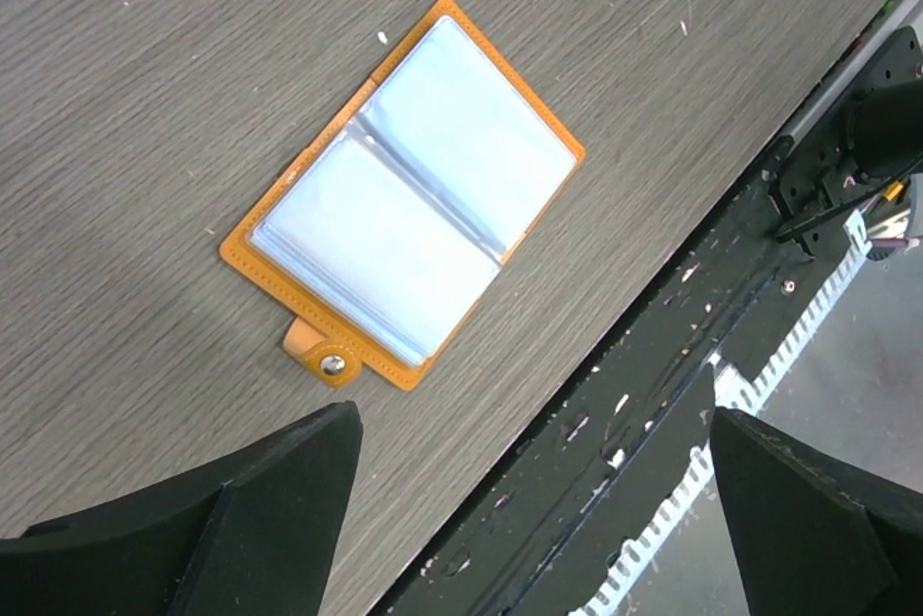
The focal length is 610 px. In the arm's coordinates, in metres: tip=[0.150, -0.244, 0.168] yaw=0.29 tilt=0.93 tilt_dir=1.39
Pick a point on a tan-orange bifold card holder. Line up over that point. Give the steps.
Tan-orange bifold card holder: pixel (331, 344)
Spot straight below the gripper: (367, 356)
Gap right in the image ≈ -0.016 m
Gap up in the image ≈ 0.007 m
Image right, in the arm's axes = (cos(yaw), sin(yaw)) = (cos(0.29), sin(0.29)) = (0.958, 0.286)
Image up, in the arm's axes = (-sin(yaw), cos(yaw)) = (-0.286, 0.958)
Move = gap right * image right + gap up * image up = -0.016 * (0.958, 0.286) + 0.007 * (-0.286, 0.958) = (-0.017, 0.002) m
New position = tip + move = (0.150, -0.244) + (-0.017, 0.002) = (0.133, -0.242) m
Length of the move = sqrt((-0.017)^2 + 0.002^2) = 0.017 m
Lined up to begin with (within 0.02 m)? 0.017 < 0.02, so yes
